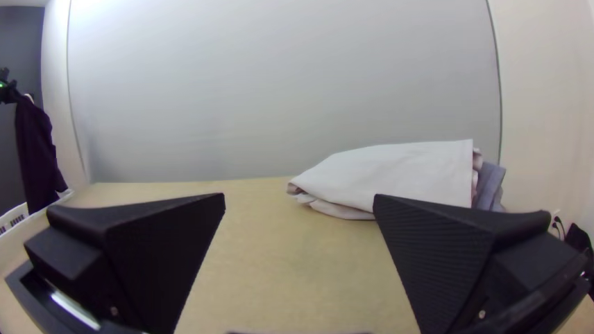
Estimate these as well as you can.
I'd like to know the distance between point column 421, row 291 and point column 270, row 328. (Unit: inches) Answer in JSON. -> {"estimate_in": 7.2}
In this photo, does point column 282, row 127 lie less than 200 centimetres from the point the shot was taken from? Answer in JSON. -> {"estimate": true}
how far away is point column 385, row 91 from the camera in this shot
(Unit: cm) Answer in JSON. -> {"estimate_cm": 59.5}
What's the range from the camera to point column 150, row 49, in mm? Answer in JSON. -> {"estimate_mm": 647}
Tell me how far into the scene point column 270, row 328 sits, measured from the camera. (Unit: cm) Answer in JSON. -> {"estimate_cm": 19.3}
